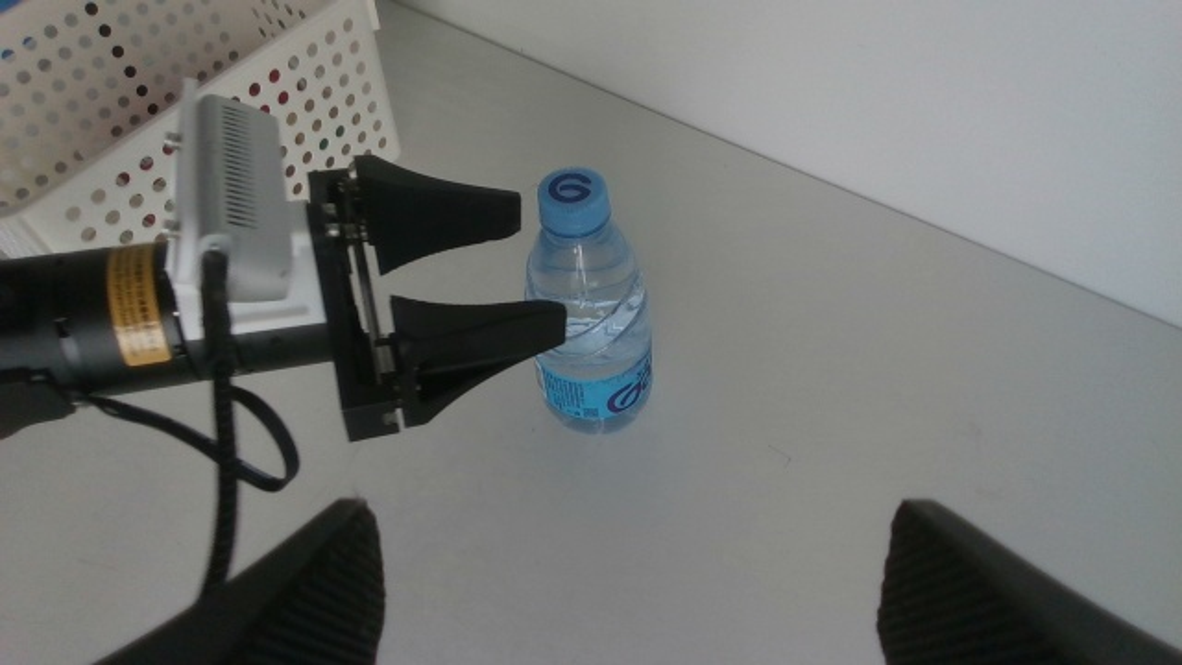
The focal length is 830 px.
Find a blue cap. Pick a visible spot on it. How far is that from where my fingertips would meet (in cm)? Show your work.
Where the fingertips would meet: pixel (637, 553), depth: about 11.9 cm
Blue cap: pixel (573, 191), depth: about 37.7 cm
Forward = object depth - fingertip depth = 37.7 - 11.9 = 25.8 cm
Right of the fingertips: about -1.5 cm
Down from the fingertips: about -9.5 cm
Total distance = sqrt(forward^2 + right^2 + down^2) = sqrt(25.8^2 + (-1.5)^2 + (-9.5)^2) = 27.5 cm
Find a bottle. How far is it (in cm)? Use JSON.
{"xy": [584, 276], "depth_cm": 39.6}
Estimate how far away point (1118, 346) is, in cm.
49.8
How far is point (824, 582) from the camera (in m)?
0.425
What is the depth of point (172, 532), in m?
0.469
